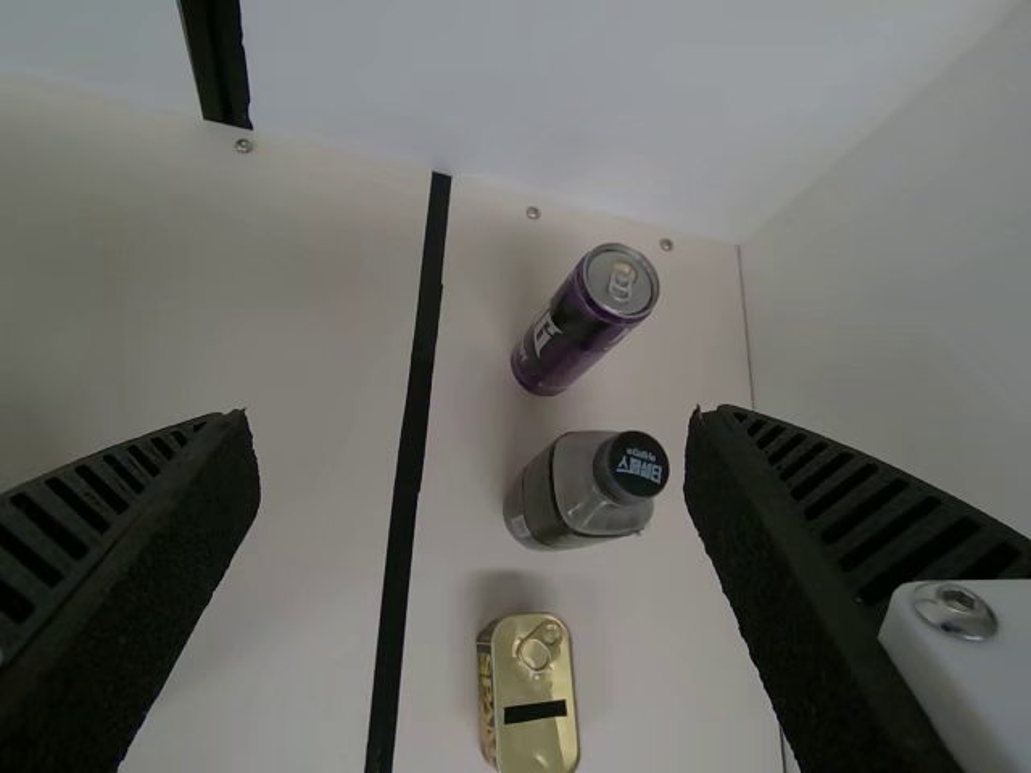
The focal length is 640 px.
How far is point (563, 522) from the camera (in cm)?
38.1
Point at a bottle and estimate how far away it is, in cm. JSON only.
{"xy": [585, 491], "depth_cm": 36.5}
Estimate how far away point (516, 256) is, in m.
0.571
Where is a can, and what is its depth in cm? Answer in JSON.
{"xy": [609, 293], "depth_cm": 40.2}
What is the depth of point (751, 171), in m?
0.558
